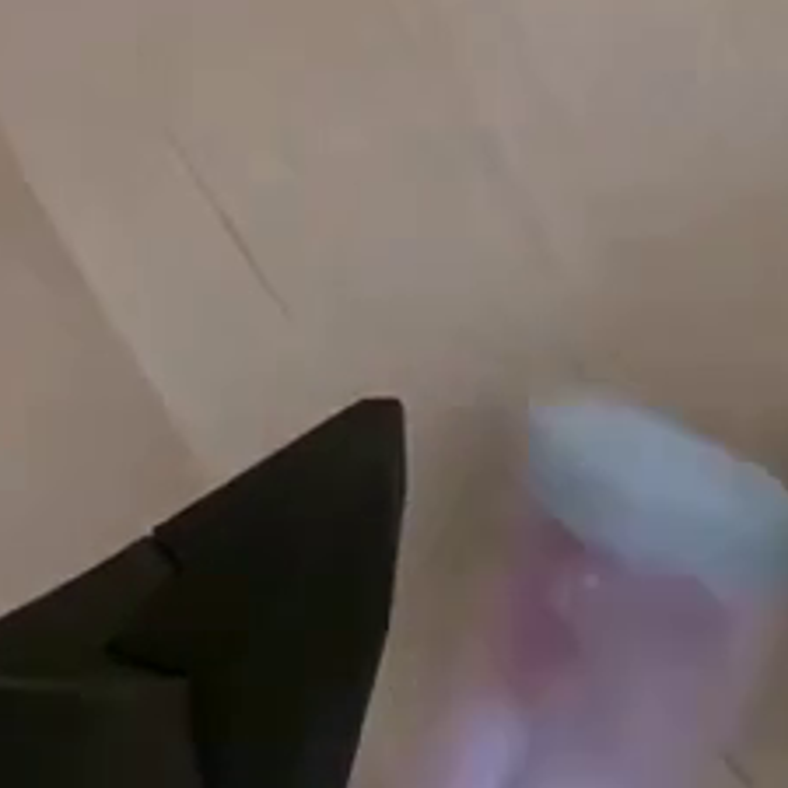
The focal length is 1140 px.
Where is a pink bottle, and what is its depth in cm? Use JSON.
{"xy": [663, 530], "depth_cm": 11.6}
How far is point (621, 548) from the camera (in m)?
0.117
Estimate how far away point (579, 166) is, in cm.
11.8
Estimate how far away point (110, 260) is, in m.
0.128
